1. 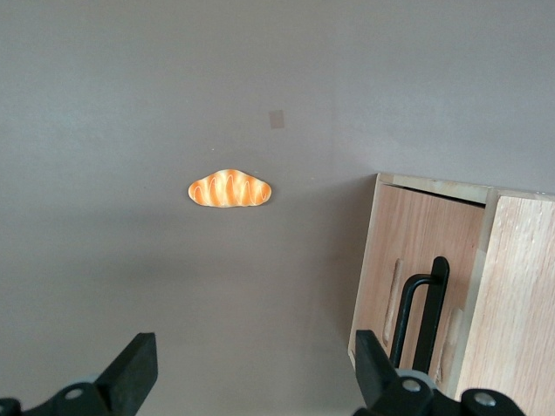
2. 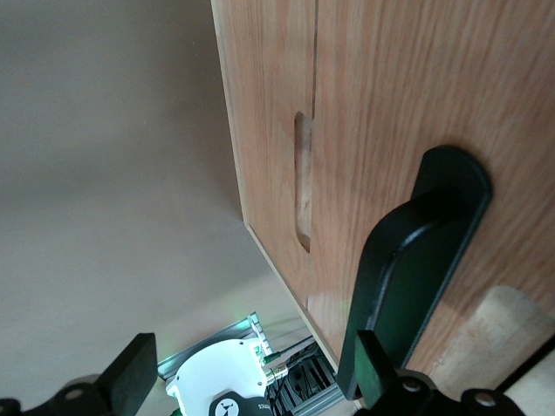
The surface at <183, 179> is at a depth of 38.0 cm.
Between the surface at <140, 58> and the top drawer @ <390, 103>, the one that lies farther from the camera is the surface at <140, 58>.
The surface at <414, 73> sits 12.4 cm from the camera.
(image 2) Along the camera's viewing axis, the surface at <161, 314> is 49.7 cm out.
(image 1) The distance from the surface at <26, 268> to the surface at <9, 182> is 15.5 cm.
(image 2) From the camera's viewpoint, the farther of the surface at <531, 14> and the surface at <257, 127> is the surface at <257, 127>.
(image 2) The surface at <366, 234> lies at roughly 19.2 cm from the camera.
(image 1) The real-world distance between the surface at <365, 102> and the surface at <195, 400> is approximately 63.4 cm.
